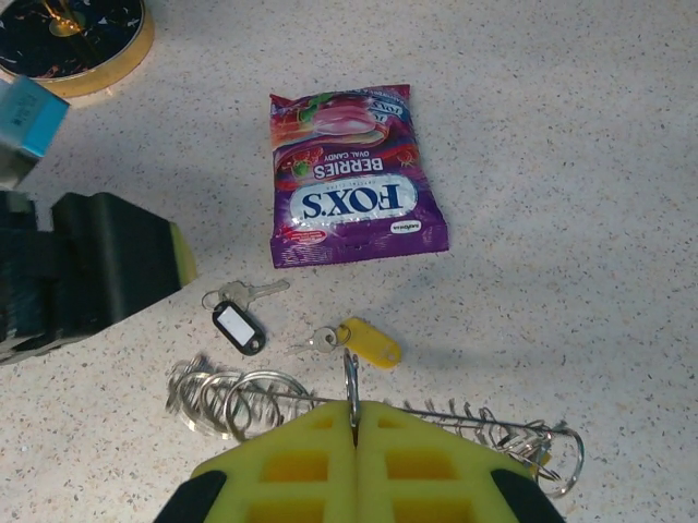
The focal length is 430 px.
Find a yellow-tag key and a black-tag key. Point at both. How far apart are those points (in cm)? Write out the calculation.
Yellow-tag key: at (369, 342), depth: about 30.7 cm
Black-tag key: at (238, 327), depth: about 31.4 cm
Gap in the image plane: about 9.6 cm
Depth gap = 31.4 - 30.7 = 0.7 cm
Straight-line distance = sqrt(gap in the image plane^2 + depth gap^2) = sqrt(9.6^2 + 0.7^2) = 9.6 cm
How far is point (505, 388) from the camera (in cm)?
29.3
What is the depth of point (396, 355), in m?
0.302
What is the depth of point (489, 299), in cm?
31.9
